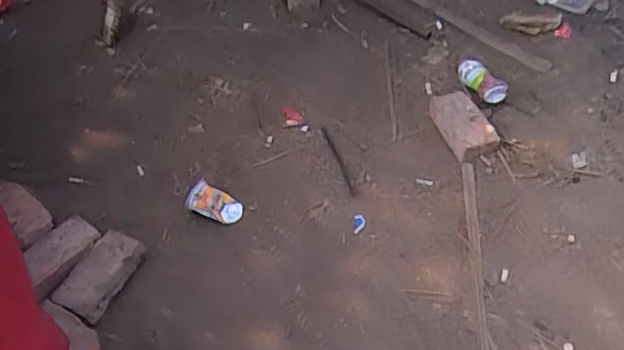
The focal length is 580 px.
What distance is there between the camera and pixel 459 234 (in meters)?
1.032

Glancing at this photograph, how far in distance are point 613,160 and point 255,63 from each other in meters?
0.851

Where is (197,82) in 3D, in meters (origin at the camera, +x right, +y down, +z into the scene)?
(-0.276, -0.222, 1.385)

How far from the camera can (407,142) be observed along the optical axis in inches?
46.87

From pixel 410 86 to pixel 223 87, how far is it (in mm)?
441

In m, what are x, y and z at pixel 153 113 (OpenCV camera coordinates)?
(-0.369, -0.143, 1.348)

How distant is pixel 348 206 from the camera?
109.8cm

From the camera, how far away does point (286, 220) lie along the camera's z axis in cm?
111.6

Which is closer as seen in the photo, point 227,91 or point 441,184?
point 441,184

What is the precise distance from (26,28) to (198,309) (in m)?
1.138

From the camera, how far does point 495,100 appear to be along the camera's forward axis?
1243 mm

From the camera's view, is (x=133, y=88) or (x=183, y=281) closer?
(x=183, y=281)

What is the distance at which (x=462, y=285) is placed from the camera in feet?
3.181

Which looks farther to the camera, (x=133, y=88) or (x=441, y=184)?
(x=133, y=88)

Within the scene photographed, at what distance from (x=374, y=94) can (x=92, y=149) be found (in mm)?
641

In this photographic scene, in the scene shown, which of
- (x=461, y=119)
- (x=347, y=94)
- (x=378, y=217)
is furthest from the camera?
(x=347, y=94)

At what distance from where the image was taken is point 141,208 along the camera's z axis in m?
1.155

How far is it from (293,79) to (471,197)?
21.07 inches

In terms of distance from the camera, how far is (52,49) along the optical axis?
1.595 meters

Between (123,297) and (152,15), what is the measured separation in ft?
2.917

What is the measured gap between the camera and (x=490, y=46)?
4.648ft

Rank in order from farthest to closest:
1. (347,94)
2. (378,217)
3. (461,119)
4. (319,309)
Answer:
(347,94) → (461,119) → (378,217) → (319,309)

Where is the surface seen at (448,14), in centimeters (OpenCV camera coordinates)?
(35.7, -42.0, 150.9)
